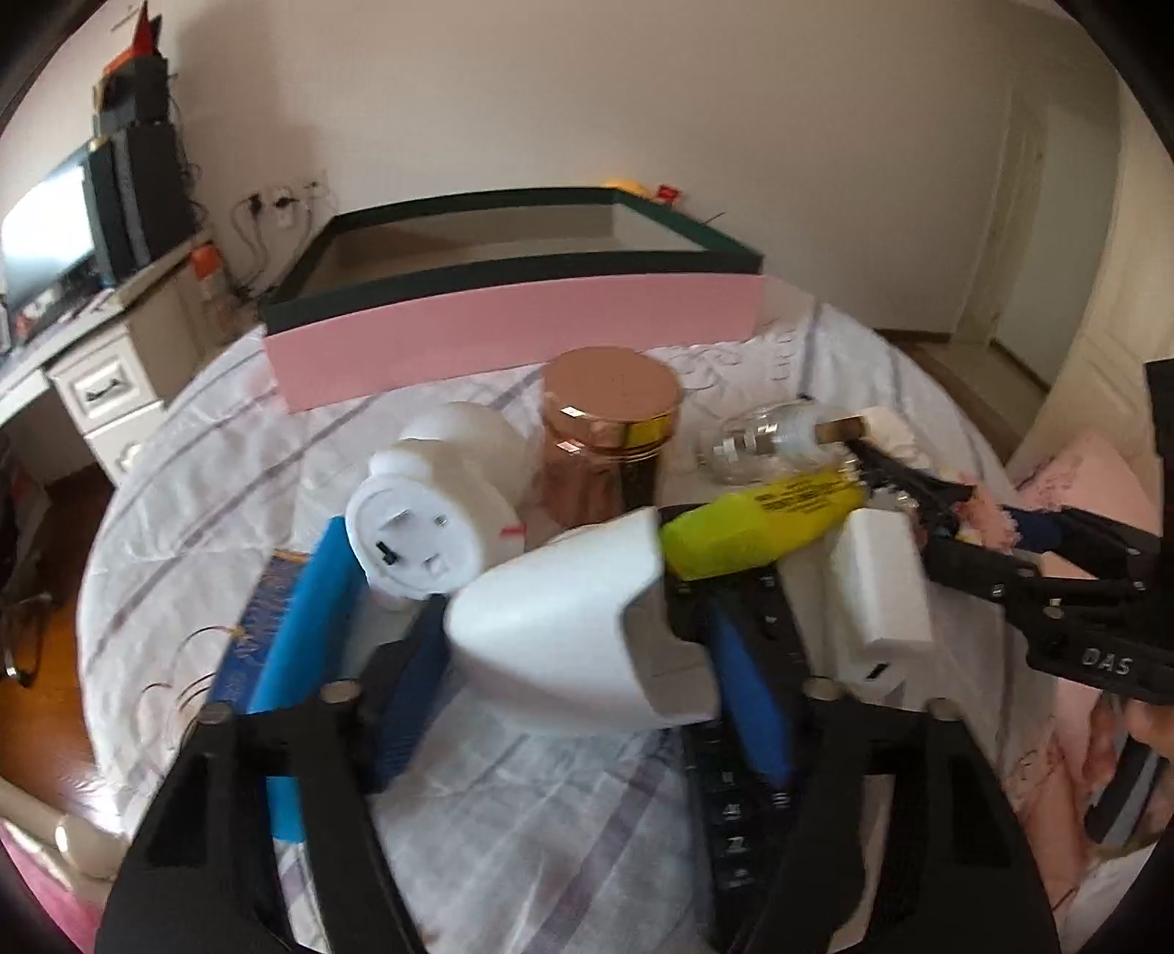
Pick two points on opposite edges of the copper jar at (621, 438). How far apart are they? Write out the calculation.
Physical span ≈ 3.8 cm
Opposite edges: (545, 435), (667, 440)
Span in the image = √((667 - 545)² + (440 - 435)²) = 122 px
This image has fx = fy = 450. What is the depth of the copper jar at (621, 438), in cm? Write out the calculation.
Depth = focal length × physical span / span in the image = 450 × 3.8 / 122 = 14.0 cm
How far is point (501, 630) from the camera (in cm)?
8.9
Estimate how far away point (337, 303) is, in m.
0.178
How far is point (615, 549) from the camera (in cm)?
8.3
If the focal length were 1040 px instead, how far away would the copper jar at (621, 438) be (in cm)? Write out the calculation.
Depth = focal length × physical span / span in the image = 1040 × 3.8 / 122 = 32.4 cm
